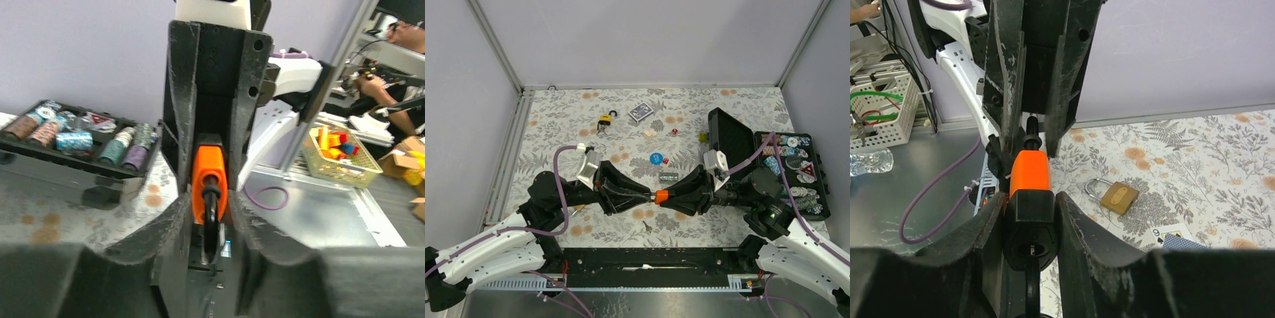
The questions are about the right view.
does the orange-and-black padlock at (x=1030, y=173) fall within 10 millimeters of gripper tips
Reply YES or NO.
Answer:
NO
